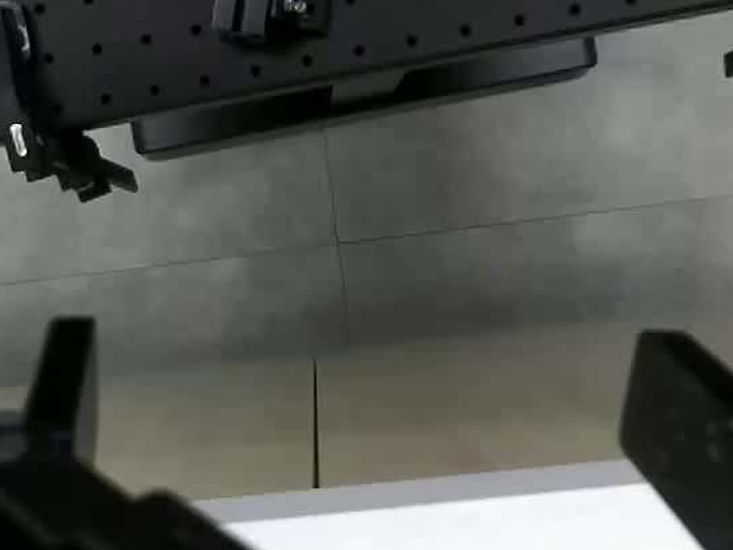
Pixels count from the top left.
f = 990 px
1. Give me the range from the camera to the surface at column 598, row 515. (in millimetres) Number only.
466
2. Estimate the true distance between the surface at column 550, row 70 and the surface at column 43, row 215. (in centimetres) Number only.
69.3
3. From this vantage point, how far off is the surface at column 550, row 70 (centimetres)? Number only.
129.0
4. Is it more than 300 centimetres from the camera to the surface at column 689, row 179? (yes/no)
No
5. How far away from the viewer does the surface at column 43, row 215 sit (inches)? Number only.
52.2
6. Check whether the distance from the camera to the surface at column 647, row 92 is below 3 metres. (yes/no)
Yes
